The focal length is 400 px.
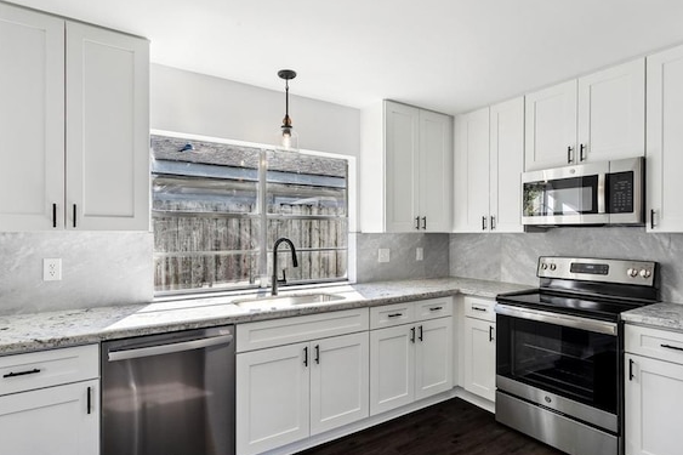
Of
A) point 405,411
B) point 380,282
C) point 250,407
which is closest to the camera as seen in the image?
point 250,407

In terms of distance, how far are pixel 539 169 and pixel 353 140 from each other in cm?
144

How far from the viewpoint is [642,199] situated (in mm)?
2346

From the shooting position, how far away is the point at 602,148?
8.35 feet

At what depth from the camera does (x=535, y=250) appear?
3.28m

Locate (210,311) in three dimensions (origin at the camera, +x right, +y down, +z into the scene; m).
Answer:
(-0.73, 0.47, 2.24)

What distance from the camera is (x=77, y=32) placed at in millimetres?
1949

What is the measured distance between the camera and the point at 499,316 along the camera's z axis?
281 centimetres

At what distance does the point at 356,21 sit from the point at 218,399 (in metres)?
2.05

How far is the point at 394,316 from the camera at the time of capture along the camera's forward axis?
2810 millimetres

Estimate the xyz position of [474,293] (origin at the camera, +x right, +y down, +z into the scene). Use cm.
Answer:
(100, 49, 300)

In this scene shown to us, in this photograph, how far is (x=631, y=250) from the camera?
270 centimetres

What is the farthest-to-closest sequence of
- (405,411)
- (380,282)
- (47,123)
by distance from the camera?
(380,282) → (405,411) → (47,123)

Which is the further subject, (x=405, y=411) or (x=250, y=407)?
(x=405, y=411)

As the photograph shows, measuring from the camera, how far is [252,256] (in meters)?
3.02

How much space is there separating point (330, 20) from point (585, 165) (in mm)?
1834

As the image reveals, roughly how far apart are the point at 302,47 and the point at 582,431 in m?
2.72

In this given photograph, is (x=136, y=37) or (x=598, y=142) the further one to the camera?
(x=598, y=142)

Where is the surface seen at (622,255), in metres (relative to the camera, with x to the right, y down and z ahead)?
(1.91, 0.19, 2.73)

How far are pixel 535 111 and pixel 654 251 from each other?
3.99 feet

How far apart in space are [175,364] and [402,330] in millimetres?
1516

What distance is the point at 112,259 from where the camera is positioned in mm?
2352

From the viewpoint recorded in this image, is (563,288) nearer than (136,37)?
No
